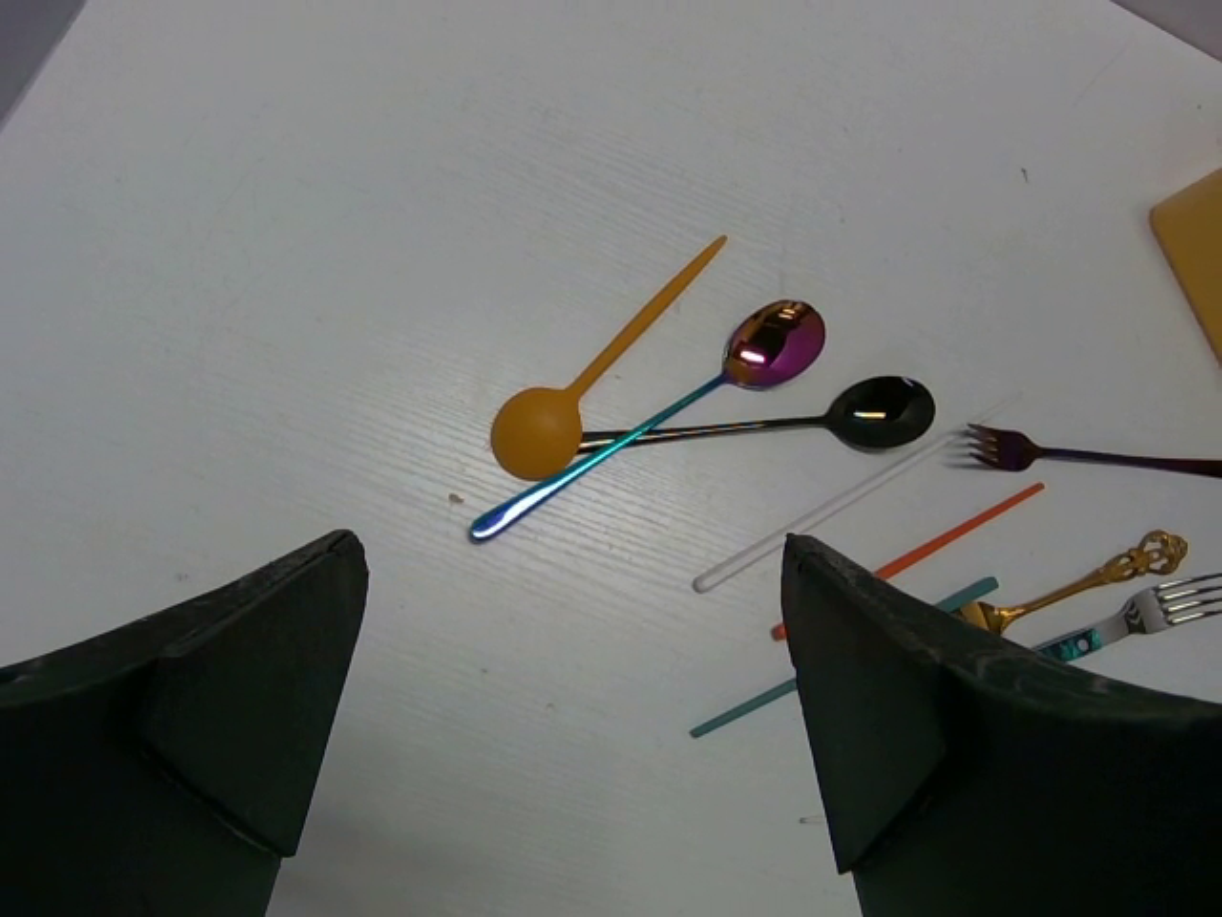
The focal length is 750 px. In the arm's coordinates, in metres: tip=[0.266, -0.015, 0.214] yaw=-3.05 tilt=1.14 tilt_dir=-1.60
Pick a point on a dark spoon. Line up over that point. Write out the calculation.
Dark spoon: pixel (884, 411)
Spot straight below the gripper: (469, 606)
Error right in the image ≈ 0.206 m
Error up in the image ≈ 0.102 m
Image right, in the arm's axes = (cos(yaw), sin(yaw)) = (cos(-3.05), sin(-3.05)) = (-0.996, -0.091)
Image up, in the arm's axes = (-sin(yaw), cos(yaw)) = (0.091, -0.996)
Move = error right * image right + error up * image up = 0.206 * (-0.996, -0.091) + 0.102 * (0.091, -0.996) = (-0.196, -0.120) m
New position = tip + move = (0.266, -0.015) + (-0.196, -0.120) = (0.070, -0.135) m
Length of the move = sqrt((-0.196)^2 + (-0.120)^2) = 0.230 m
Lined up to begin with (within 0.02 m)? 0.230 >= 0.02, so no
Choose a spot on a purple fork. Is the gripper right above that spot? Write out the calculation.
Purple fork: pixel (1003, 447)
Spot straight below the gripper: (469, 606)
Error right in the image ≈ 0.293 m
Error up in the image ≈ 0.094 m
Image right, in the arm's axes = (cos(yaw), sin(yaw)) = (cos(-3.05), sin(-3.05)) = (-0.996, -0.091)
Image up, in the arm's axes = (-sin(yaw), cos(yaw)) = (0.091, -0.996)
Move = error right * image right + error up * image up = 0.293 * (-0.996, -0.091) + 0.094 * (0.091, -0.996) = (-0.283, -0.120) m
New position = tip + move = (0.266, -0.015) + (-0.283, -0.120) = (-0.017, -0.135) m
Length of the move = sqrt((-0.283)^2 + (-0.120)^2) = 0.307 m
Lined up (within 0.02 m)? 0.307 >= 0.02, so no
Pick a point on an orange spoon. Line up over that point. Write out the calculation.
Orange spoon: pixel (545, 430)
Spot straight below the gripper: (469, 606)
Error right in the image ≈ 0.030 m
Error up in the image ≈ 0.081 m
Image right, in the arm's axes = (cos(yaw), sin(yaw)) = (cos(-3.05), sin(-3.05)) = (-0.996, -0.091)
Image up, in the arm's axes = (-sin(yaw), cos(yaw)) = (0.091, -0.996)
Move = error right * image right + error up * image up = 0.030 * (-0.996, -0.091) + 0.081 * (0.091, -0.996) = (-0.023, -0.083) m
New position = tip + move = (0.266, -0.015) + (-0.023, -0.083) = (0.243, -0.098) m
Length of the move = sqrt((-0.023)^2 + (-0.083)^2) = 0.086 m
Lined up to begin with (within 0.02 m)? 0.086 >= 0.02, so no
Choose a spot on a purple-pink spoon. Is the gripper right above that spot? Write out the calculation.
Purple-pink spoon: pixel (774, 346)
Spot straight below the gripper: (469, 606)
Error right in the image ≈ 0.142 m
Error up in the image ≈ 0.130 m
Image right, in the arm's axes = (cos(yaw), sin(yaw)) = (cos(-3.05), sin(-3.05)) = (-0.996, -0.091)
Image up, in the arm's axes = (-sin(yaw), cos(yaw)) = (0.091, -0.996)
Move = error right * image right + error up * image up = 0.142 * (-0.996, -0.091) + 0.130 * (0.091, -0.996) = (-0.130, -0.142) m
New position = tip + move = (0.266, -0.015) + (-0.130, -0.142) = (0.136, -0.157) m
Length of the move = sqrt((-0.130)^2 + (-0.142)^2) = 0.193 m
Lined up (within 0.02 m)? 0.193 >= 0.02, so no
